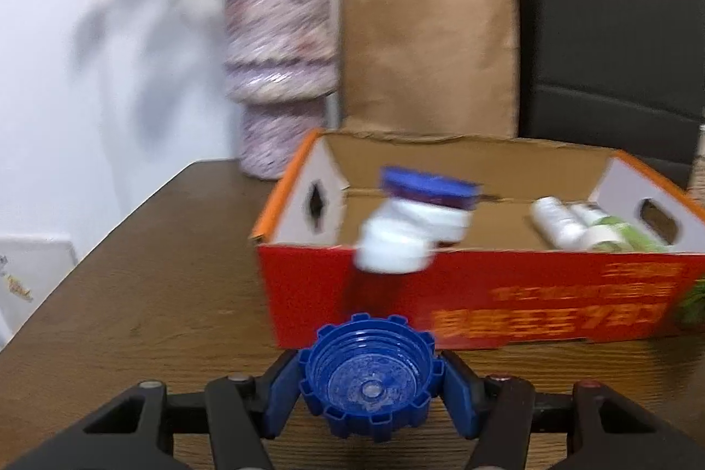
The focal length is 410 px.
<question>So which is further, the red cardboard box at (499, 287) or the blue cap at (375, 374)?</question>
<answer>the red cardboard box</answer>
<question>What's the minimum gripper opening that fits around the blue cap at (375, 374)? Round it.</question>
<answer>5 cm</answer>
